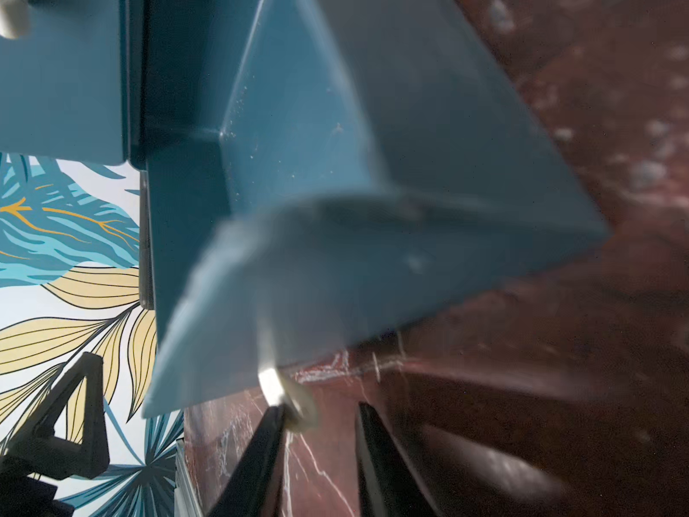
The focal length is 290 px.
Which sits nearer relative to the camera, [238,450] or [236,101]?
[236,101]

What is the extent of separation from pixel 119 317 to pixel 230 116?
1.464 feet

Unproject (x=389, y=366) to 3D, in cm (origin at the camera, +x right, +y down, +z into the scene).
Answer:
(1.5, 3.5, 10.2)

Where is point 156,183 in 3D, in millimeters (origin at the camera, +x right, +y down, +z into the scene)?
(-133, -49, 193)

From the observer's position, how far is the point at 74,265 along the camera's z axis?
44.5cm

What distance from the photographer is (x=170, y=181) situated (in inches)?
7.88

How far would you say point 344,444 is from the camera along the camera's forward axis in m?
0.121

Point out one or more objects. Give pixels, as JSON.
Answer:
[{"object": "bottom drawer", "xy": [360, 269]}]

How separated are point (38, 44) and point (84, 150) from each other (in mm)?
60

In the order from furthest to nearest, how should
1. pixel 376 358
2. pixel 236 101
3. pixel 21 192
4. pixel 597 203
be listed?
pixel 21 192, pixel 236 101, pixel 376 358, pixel 597 203

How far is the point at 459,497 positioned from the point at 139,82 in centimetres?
22.2

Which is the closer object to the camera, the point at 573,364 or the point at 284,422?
the point at 573,364

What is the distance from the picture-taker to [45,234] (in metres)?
0.426

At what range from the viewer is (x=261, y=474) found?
0.066 meters

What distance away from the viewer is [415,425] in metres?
0.093

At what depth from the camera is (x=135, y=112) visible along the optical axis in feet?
0.539

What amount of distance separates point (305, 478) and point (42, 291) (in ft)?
1.758

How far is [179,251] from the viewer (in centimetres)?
18.5
